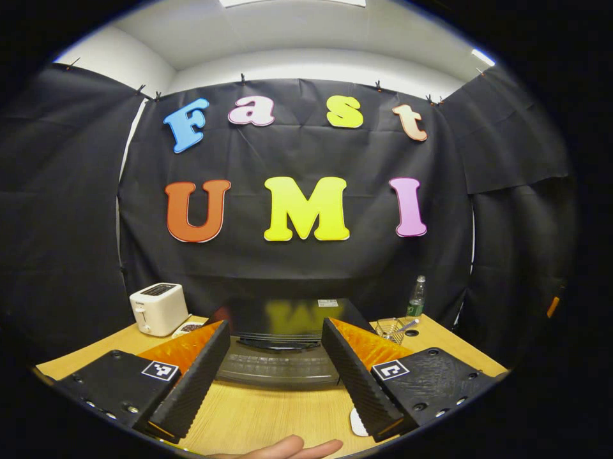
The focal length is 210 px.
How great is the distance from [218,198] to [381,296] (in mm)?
832

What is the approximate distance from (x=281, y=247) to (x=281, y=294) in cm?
20.9

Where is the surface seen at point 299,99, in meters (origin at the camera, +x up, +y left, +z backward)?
(0.764, 0.007, -0.858)

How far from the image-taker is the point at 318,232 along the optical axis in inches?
31.36

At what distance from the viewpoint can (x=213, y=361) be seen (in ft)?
0.283

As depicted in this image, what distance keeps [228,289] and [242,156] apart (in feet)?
2.098

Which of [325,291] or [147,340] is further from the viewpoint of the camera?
[325,291]

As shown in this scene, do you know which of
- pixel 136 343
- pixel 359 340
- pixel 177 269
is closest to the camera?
pixel 359 340

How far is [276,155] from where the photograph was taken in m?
0.817

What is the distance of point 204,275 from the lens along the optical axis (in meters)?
0.733

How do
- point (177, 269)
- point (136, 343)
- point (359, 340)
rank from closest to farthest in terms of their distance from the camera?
point (359, 340)
point (136, 343)
point (177, 269)

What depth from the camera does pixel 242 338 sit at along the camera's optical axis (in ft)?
0.949

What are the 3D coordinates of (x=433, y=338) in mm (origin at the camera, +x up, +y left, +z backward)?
(-396, -438, -479)

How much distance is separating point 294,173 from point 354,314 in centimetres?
64.9

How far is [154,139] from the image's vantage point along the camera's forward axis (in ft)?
2.478

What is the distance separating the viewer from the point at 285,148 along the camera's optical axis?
0.824 metres

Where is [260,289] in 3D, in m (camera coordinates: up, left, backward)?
(-0.268, 0.174, -0.749)

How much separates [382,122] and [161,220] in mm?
1216

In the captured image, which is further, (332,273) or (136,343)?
(332,273)

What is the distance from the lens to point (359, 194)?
832 mm

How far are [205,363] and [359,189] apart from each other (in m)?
0.852

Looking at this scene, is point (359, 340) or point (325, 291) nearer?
point (359, 340)

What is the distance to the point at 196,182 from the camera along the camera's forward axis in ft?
2.529
